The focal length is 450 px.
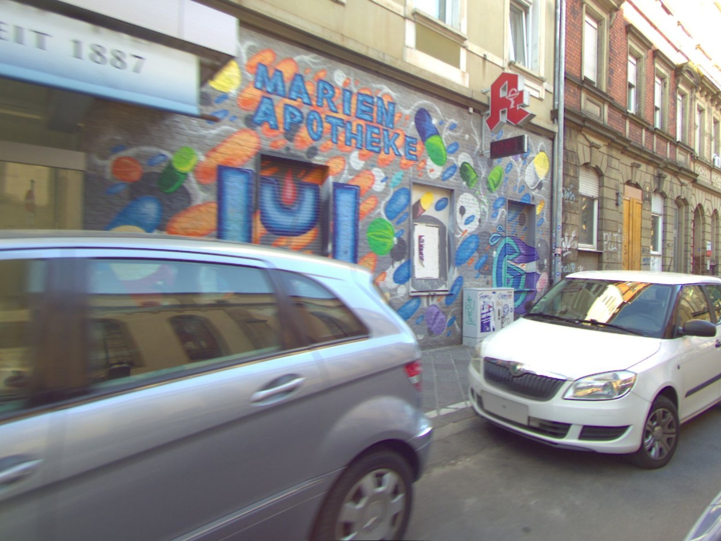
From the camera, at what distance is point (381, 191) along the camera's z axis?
6707 millimetres

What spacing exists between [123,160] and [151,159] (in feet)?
0.88

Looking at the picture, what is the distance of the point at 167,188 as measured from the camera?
4885 millimetres

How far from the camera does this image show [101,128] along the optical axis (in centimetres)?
452

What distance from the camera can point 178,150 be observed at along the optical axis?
492 cm

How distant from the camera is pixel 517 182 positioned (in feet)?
28.9

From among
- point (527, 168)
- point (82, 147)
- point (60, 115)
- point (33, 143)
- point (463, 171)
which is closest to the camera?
point (60, 115)

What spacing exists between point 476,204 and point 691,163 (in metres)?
12.2

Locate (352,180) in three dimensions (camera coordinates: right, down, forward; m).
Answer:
(-0.11, -1.23, 6.36)

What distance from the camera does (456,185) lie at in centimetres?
773

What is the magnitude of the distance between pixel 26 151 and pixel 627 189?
43.3ft

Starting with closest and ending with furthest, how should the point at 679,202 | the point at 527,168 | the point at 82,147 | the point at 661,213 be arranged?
the point at 82,147 < the point at 527,168 < the point at 661,213 < the point at 679,202

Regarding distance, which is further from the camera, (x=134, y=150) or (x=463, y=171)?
(x=463, y=171)

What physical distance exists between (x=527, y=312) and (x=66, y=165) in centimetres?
472

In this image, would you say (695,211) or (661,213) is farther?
(695,211)

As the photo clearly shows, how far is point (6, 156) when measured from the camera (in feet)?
12.9

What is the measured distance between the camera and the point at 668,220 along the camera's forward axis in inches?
560

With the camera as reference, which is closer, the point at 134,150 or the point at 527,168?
the point at 134,150

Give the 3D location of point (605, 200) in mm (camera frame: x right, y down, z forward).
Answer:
(6253, -1720, 11102)

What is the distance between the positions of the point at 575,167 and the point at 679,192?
7412 millimetres

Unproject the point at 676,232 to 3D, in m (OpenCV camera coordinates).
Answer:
(10.54, -1.20, 14.47)

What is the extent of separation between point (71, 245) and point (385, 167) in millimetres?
5491

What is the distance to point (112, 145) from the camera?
457cm
